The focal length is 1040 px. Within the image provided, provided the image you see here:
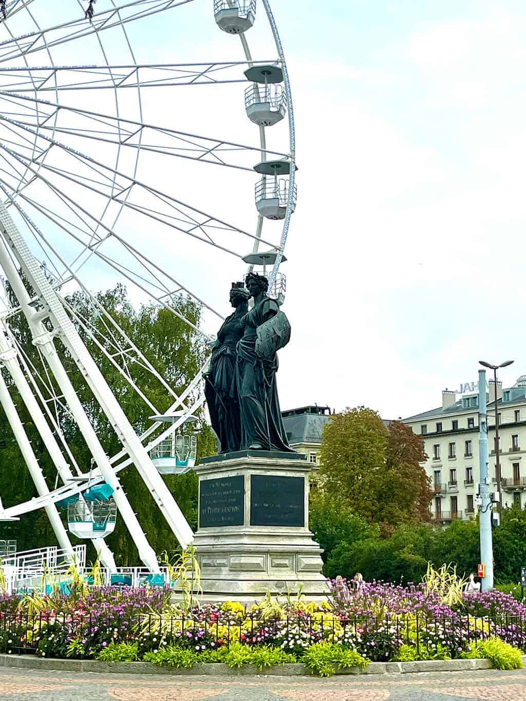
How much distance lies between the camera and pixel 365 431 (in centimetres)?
6481

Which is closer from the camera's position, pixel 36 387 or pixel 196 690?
pixel 196 690

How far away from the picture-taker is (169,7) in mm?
28203

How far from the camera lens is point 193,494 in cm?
4728

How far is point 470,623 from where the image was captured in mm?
14875

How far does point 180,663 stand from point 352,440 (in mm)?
52248

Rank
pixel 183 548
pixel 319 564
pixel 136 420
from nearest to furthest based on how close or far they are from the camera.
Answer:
1. pixel 319 564
2. pixel 183 548
3. pixel 136 420

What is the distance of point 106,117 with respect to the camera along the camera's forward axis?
27.1 metres

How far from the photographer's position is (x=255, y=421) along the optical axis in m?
17.5

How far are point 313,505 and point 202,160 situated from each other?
3657 centimetres

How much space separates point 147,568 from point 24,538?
63.1 feet

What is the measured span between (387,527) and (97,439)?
37580 mm

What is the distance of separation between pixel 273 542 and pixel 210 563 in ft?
3.81

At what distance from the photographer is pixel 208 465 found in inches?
701

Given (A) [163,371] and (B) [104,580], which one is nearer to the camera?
(B) [104,580]

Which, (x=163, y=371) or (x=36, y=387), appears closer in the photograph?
(x=36, y=387)

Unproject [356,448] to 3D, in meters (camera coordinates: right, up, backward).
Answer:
(5.80, -6.10, -64.62)

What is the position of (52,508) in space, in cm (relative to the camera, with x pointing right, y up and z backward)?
(-733, -548, -3612)

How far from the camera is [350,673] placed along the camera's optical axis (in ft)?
43.0

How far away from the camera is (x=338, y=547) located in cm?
5703

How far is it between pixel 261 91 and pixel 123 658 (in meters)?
20.0

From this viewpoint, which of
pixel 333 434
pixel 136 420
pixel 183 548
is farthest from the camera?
pixel 333 434

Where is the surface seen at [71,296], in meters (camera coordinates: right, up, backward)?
(-9.47, 2.66, -51.28)
